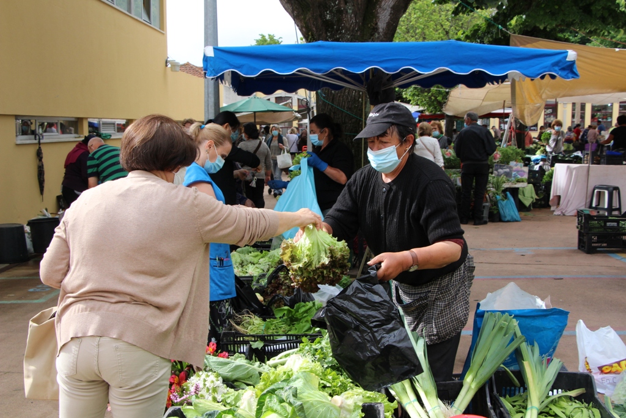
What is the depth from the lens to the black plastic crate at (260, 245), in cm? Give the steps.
Opposite edges: (251, 245), (272, 241)
Real size across the line of sight ≈ 28.4 cm
Size in the image = √((272 − 251)² + (245 − 241)²) = 21 px
Focal length ≈ 520 px
Distance from the camera = focal length × real size / size in the image = 520 × 28.4 / 21 = 703.2 cm
